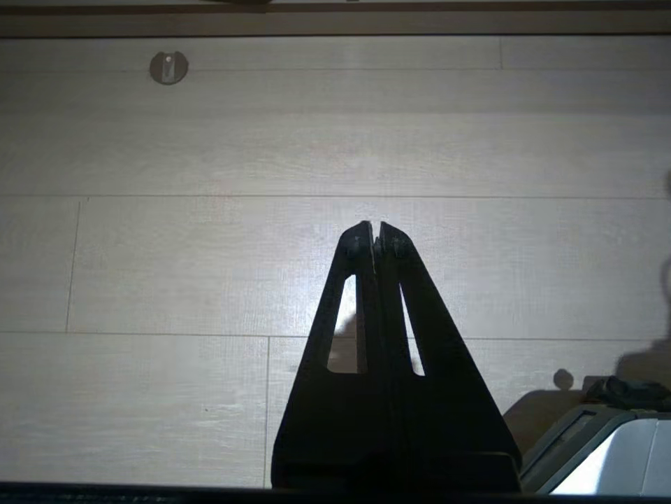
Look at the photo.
What depth does the camera see the surface at (434, 161) at, in mm? Answer in JSON.
Answer: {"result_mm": 646}
Give me the depth of the surface at (619, 414). Measure in mm. Answer in JSON.
Answer: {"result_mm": 359}
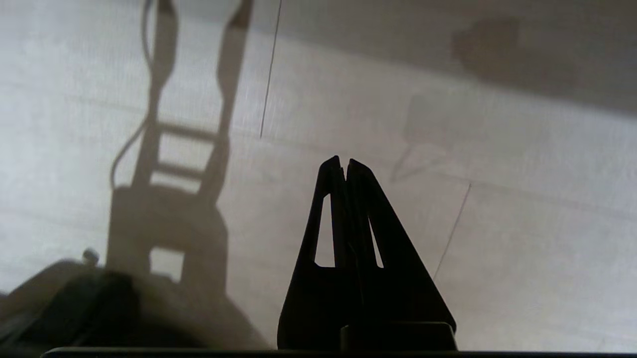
What depth does the camera see the surface at (28, 75) at, in mm? Answer in JSON.
Answer: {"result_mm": 412}
Give me the depth of the surface at (228, 47). Measure in mm. Answer in JSON.
Answer: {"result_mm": 381}
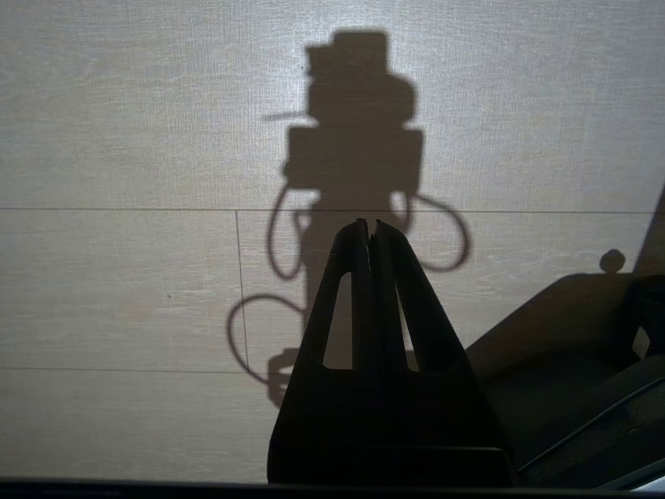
What depth does the camera see the surface at (246, 205) at, in mm? Answer in JSON.
Answer: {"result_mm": 450}
Give me the depth of the surface at (532, 206). Measure in mm. Answer in JSON.
Answer: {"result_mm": 447}
